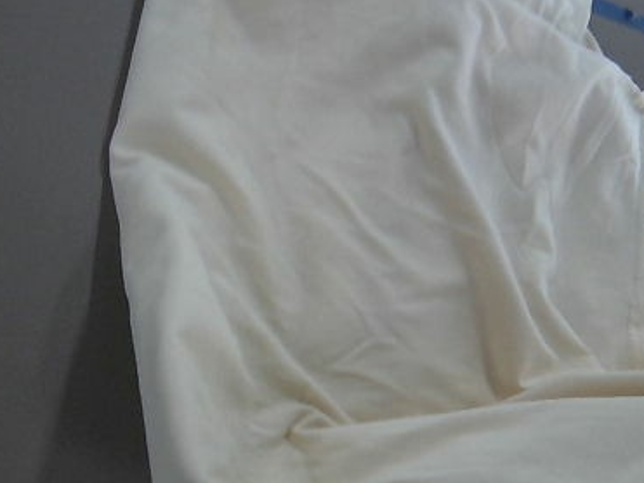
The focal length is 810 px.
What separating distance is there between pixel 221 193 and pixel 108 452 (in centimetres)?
10.6

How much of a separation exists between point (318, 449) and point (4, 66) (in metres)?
0.18

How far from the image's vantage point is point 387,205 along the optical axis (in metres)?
0.35

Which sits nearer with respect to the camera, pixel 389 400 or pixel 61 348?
pixel 61 348

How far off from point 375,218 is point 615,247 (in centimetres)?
13.7

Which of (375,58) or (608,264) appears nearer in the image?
(375,58)

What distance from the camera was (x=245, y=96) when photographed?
331 millimetres

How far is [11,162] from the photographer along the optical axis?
11.44 inches

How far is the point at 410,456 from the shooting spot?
302 mm

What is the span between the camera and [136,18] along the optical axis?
322 millimetres

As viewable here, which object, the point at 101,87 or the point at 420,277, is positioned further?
the point at 420,277

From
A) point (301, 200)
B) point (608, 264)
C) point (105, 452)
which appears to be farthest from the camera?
point (608, 264)

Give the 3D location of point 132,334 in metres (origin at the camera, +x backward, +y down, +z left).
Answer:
(-0.287, 0.033, 0.067)

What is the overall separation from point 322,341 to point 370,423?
0.04m

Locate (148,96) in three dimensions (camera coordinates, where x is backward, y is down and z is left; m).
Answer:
(-0.314, -0.055, 0.066)

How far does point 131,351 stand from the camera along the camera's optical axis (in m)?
0.29

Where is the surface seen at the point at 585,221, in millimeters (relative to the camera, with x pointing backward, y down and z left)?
(-396, -10, -129)

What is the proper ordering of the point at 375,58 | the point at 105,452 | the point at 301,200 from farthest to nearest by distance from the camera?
the point at 375,58 → the point at 301,200 → the point at 105,452

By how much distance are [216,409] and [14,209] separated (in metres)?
0.10

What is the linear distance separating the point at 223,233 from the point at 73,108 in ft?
0.23

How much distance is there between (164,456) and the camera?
0.870 ft

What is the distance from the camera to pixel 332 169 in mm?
341

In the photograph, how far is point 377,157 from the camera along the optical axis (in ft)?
1.15
